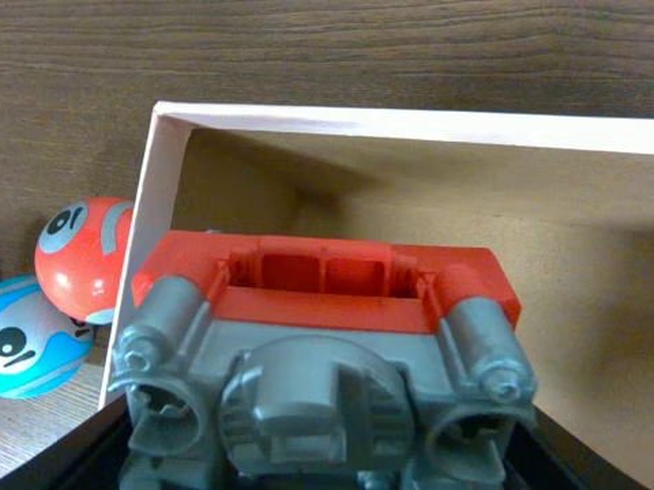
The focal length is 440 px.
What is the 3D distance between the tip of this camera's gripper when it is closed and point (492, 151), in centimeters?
6.9

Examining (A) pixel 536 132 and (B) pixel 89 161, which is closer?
(A) pixel 536 132

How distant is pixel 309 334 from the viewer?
7.4 centimetres

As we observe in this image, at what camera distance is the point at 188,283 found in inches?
3.02

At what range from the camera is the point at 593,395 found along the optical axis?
16.6cm

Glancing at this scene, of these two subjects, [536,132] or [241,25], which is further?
[241,25]

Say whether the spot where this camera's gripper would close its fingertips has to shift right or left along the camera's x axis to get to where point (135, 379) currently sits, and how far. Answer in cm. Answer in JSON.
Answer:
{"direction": "left", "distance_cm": 2.3}

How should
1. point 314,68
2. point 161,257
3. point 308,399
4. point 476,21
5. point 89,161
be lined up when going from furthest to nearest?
1. point 89,161
2. point 314,68
3. point 476,21
4. point 161,257
5. point 308,399

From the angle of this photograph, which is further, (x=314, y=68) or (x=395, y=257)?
(x=314, y=68)

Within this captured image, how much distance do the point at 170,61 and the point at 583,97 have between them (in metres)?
0.204

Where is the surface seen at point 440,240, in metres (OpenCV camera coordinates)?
(0.047, -0.002, 0.186)

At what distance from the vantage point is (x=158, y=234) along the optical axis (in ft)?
0.408

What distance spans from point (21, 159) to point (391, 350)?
29.8 cm

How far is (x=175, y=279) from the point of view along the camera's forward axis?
0.252 ft

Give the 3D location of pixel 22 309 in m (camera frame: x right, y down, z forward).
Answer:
(-0.143, 0.030, 0.199)

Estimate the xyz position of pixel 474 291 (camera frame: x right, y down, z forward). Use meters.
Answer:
(0.025, 0.008, 0.077)

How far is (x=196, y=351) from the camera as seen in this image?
0.070 m

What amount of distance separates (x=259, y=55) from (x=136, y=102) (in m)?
0.079

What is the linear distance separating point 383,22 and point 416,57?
25 mm

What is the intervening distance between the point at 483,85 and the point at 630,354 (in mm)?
118

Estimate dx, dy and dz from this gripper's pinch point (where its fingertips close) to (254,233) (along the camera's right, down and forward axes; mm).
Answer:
(-23, -39, 75)

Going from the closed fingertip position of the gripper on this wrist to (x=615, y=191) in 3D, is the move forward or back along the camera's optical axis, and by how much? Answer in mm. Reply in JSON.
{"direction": "forward", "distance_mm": 22}

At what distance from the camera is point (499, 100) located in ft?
0.607

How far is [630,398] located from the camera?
16.2 centimetres

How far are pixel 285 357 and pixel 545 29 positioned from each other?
0.600 ft

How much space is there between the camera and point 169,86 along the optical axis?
0.791ft

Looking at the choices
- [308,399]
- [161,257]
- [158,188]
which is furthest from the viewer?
[158,188]
